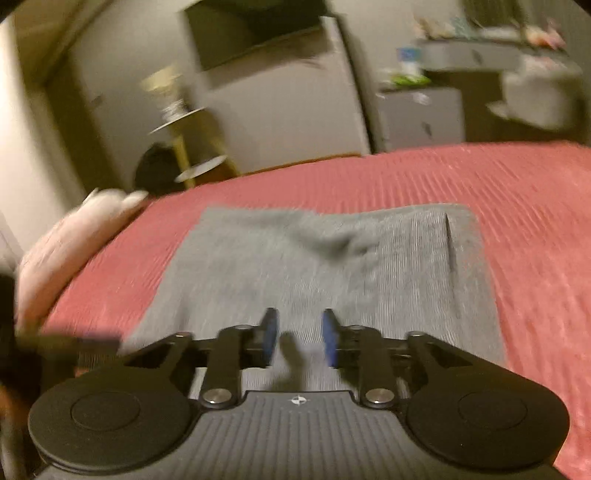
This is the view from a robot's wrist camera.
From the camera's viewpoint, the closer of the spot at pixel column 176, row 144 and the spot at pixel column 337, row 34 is the spot at pixel column 337, row 34.
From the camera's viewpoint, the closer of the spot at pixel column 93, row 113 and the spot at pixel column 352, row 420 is the spot at pixel column 352, row 420.
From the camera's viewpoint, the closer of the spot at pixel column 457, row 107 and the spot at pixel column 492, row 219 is the spot at pixel column 492, row 219.
